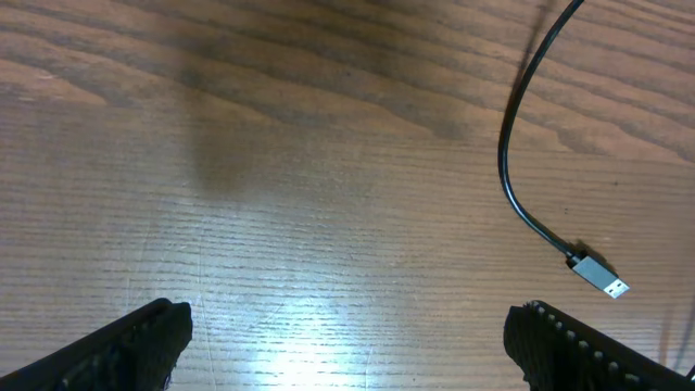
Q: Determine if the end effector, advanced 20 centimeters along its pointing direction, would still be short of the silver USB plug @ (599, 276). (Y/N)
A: N
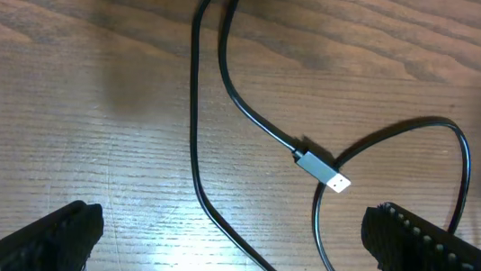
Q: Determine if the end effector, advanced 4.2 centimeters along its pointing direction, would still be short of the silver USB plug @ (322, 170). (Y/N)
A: Y
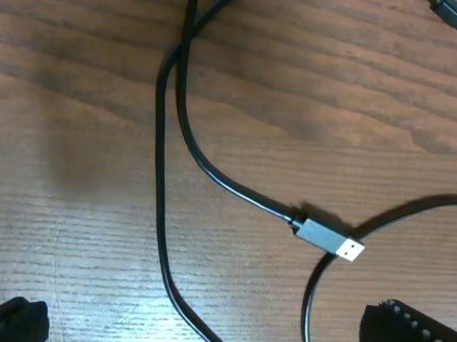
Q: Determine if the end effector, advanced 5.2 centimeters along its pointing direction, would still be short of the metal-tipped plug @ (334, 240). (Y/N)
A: Y
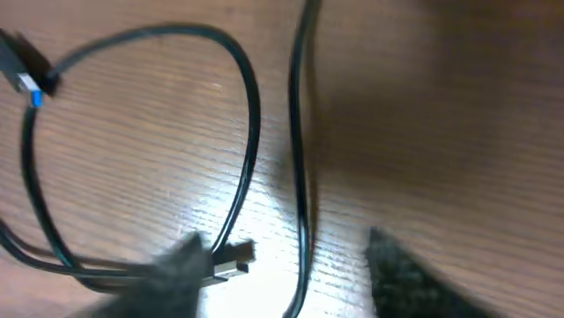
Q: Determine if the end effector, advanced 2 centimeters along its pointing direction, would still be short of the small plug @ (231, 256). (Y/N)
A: Y
